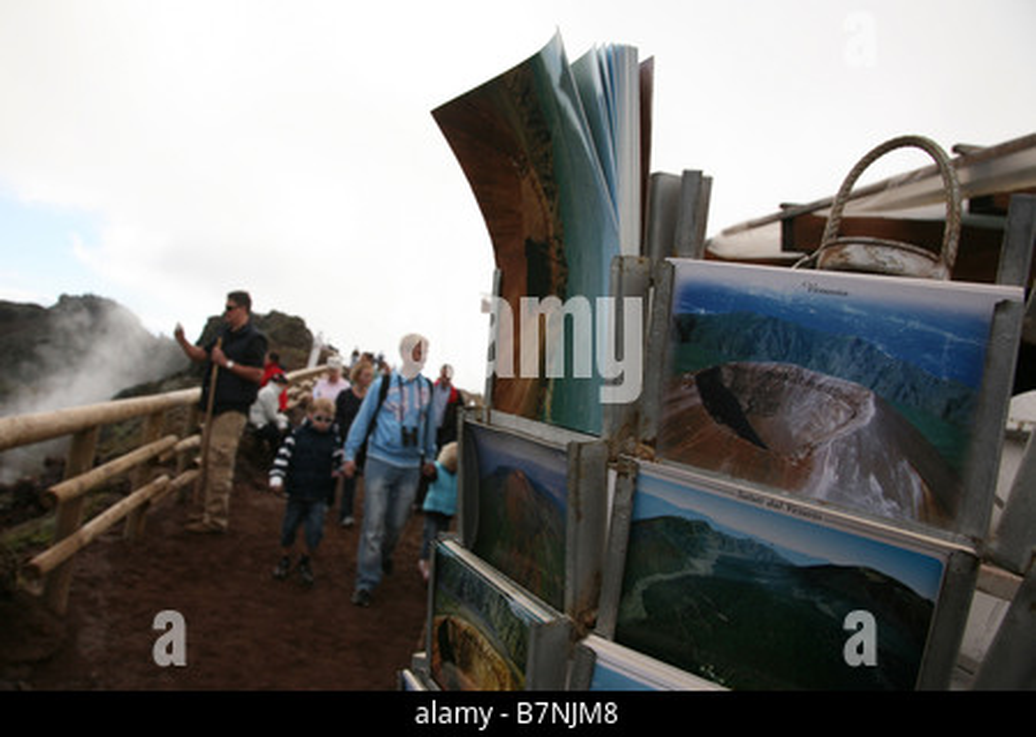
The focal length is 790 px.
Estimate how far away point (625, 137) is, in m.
1.942
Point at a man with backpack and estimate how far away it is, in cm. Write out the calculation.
Position in the image: (390, 459)
Edge pixels: (364, 604), (413, 335)
Apparent span = √((413 − 364)² + (604 − 335)²) = 273 px
Physical span ≈ 170.3 cm
Depth = focal length × physical span ÷ apparent span = 790 × 170.3 ÷ 273 = 492.8 cm
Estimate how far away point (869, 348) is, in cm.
175.3
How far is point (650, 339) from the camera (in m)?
1.920
